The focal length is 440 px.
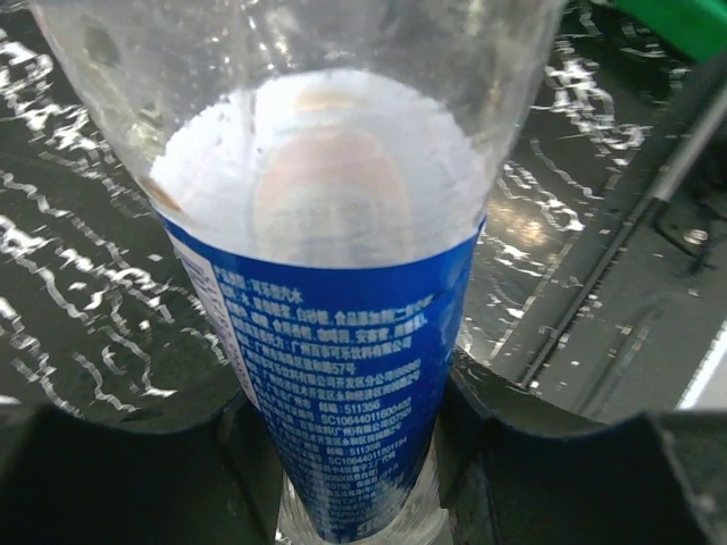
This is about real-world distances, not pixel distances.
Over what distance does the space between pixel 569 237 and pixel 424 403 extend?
39.2 cm

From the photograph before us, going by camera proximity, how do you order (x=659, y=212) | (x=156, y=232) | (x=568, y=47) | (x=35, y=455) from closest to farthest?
(x=35, y=455), (x=156, y=232), (x=659, y=212), (x=568, y=47)

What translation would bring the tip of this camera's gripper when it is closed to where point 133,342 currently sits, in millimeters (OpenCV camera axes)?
(-197, 37, 228)

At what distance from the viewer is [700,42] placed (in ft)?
1.440

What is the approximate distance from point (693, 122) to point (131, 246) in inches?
22.33

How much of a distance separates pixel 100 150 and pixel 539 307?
1.408 ft

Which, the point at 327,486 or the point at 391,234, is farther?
the point at 327,486

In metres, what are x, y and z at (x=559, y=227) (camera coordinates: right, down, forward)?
(0.186, -0.047, 0.422)

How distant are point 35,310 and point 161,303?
106 millimetres

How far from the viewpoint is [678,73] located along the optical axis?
459mm

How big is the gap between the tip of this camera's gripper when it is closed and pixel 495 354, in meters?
0.282

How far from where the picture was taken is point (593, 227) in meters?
0.427

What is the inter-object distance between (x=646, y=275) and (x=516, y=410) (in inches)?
16.51

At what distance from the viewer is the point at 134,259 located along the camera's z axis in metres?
0.389

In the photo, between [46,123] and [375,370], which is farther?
[46,123]

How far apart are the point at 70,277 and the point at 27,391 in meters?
0.099

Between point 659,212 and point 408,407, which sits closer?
point 408,407

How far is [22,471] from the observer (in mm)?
31

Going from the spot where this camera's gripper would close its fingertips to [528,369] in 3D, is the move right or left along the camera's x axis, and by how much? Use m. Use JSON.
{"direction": "right", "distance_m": 0.150}

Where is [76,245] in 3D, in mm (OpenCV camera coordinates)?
(-254, -27, 387)

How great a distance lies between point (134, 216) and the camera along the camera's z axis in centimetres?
39.5

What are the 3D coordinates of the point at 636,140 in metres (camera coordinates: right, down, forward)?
(0.275, -0.138, 0.443)

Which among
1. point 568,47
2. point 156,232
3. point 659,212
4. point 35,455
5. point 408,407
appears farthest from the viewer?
point 568,47

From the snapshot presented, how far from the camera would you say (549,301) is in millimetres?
412

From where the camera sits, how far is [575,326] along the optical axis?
407 millimetres

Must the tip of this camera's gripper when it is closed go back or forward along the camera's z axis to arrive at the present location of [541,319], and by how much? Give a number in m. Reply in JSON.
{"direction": "forward", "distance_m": 0.259}

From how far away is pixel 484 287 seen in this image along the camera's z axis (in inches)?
16.01
